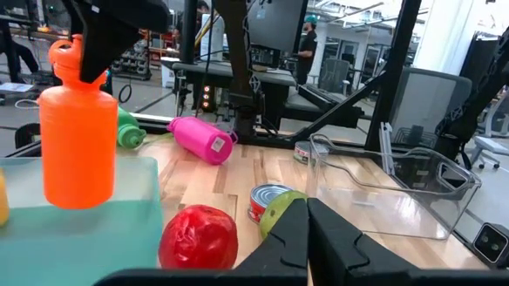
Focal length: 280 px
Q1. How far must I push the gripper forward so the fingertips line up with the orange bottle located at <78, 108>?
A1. Roughly 19.7 centimetres.

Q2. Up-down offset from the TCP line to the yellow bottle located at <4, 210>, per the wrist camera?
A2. Roughly 11.3 centimetres down.

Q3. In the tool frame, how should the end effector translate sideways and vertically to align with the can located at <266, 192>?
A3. Move the gripper 3.5 centimetres left and 14.4 centimetres down.

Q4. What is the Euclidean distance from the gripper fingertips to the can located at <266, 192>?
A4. Roughly 33.9 centimetres.

